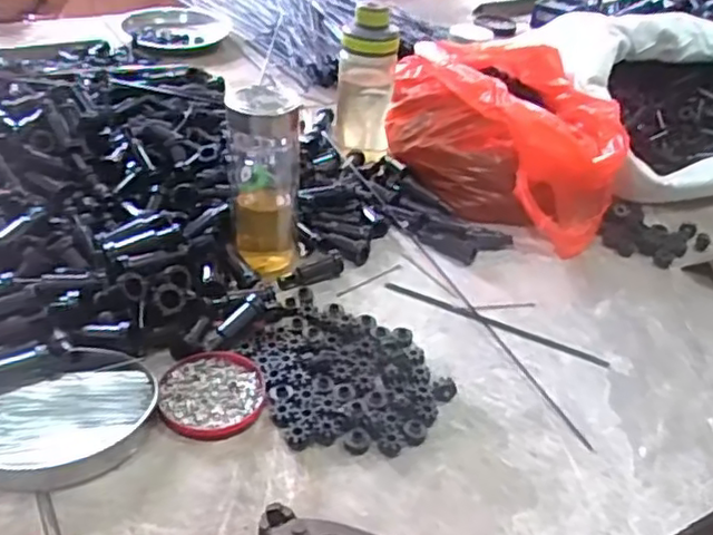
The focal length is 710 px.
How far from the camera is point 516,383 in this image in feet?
1.947

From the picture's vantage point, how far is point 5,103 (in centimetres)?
74.3

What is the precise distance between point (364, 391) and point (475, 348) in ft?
0.404

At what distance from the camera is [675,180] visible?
32.91 inches

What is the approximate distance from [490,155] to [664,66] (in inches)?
15.60

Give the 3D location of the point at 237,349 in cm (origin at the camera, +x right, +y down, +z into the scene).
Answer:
(-9.9, 6.8, 58.8)

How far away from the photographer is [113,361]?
536 millimetres

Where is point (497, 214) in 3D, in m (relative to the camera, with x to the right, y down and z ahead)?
(0.153, -0.058, 0.768)

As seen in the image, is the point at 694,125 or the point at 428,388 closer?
the point at 428,388

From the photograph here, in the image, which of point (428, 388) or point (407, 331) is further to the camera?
point (407, 331)

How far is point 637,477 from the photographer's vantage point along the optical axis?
0.524m

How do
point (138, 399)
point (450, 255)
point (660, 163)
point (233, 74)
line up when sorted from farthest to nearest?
point (233, 74) > point (660, 163) > point (450, 255) > point (138, 399)

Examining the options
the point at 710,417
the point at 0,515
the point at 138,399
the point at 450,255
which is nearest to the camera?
the point at 0,515

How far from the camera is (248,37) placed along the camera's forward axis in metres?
1.193

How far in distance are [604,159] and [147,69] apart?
0.624 m

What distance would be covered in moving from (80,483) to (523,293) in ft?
1.404

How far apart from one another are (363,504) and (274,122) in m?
0.317

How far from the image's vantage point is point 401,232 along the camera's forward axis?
75.7 centimetres

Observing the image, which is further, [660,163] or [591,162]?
[660,163]

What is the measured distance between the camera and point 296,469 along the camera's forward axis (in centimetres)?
50.7

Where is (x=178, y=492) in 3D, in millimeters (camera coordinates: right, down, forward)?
(-122, 154, 483)

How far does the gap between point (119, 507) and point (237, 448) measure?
0.089 metres

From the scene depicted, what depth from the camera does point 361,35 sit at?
81.3 centimetres
